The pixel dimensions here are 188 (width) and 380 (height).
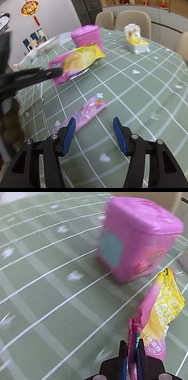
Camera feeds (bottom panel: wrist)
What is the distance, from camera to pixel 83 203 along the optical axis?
378 millimetres

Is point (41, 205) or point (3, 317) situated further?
point (41, 205)

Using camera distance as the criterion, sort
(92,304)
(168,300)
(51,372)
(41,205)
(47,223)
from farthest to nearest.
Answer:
1. (41,205)
2. (47,223)
3. (92,304)
4. (168,300)
5. (51,372)

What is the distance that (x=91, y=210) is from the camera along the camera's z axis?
13.94 inches

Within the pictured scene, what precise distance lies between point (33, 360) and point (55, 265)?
12.3 centimetres

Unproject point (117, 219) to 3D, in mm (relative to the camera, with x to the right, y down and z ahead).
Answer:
(22, -72, 174)

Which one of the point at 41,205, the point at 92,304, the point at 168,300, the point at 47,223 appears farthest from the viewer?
the point at 41,205

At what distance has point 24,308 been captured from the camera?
0.560ft

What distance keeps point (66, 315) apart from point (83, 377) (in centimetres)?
6.6

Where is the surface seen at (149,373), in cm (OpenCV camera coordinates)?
(2.7, 4.4, 7.5)

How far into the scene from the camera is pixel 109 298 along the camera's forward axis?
200 millimetres

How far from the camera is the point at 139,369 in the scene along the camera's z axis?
80 mm

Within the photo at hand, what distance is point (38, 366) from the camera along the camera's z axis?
0.134m

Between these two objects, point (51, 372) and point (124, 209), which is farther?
point (124, 209)

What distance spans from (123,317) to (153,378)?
0.380 feet

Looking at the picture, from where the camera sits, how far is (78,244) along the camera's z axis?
0.852ft

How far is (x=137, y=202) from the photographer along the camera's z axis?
18.1cm

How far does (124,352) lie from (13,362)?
0.103 metres

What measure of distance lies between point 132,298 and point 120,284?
0.025 metres

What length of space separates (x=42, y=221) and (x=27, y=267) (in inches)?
4.76

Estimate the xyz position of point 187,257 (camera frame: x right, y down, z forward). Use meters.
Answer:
(0.164, -0.055, 0.273)

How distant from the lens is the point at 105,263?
0.223 meters
